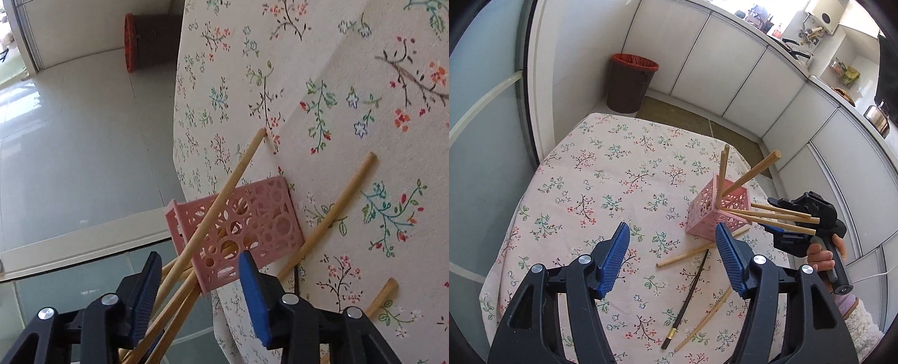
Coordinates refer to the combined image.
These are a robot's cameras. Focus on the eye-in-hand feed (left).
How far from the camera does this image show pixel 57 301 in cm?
37.7

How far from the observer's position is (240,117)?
0.23m

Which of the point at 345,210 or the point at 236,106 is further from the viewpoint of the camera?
the point at 236,106

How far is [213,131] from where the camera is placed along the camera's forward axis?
30.0cm

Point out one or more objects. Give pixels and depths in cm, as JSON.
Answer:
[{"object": "chopsticks", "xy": [218, 205], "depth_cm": 15.3}]

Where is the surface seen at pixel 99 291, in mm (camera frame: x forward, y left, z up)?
(429, 301, -265)

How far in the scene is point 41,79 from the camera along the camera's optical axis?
2.151 feet

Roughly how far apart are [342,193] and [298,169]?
0.151 feet

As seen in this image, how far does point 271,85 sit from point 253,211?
109 millimetres

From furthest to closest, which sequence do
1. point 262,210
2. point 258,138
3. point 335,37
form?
1. point 258,138
2. point 262,210
3. point 335,37

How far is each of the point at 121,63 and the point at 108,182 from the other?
1.872 ft

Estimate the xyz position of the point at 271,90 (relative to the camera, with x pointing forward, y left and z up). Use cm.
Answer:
(17.9, -4.2, 8.0)

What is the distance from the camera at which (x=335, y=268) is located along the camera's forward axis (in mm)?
154

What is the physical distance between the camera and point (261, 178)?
229 millimetres

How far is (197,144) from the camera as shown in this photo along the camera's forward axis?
0.37 meters

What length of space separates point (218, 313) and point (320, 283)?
374 millimetres

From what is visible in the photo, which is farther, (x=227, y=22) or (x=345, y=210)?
(x=227, y=22)

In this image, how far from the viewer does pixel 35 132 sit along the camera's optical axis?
0.58m
